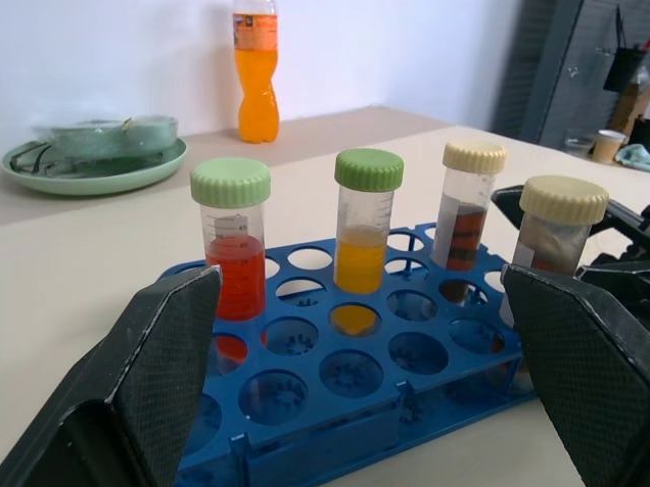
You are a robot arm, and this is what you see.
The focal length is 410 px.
measured depth of the surface at (472, 368) (centimeters): 18.1
less depth (the surface at (345, 260) vs the surface at (232, 282)): surface at (232, 282)
spatial distance the surface at (372, 405) to the surface at (232, 282) (centimeters): 8.4
sensor-to-surface at (372, 405) distance (centimeters): 16.2
depth at the surface at (385, 176) (centimeters): 18.9
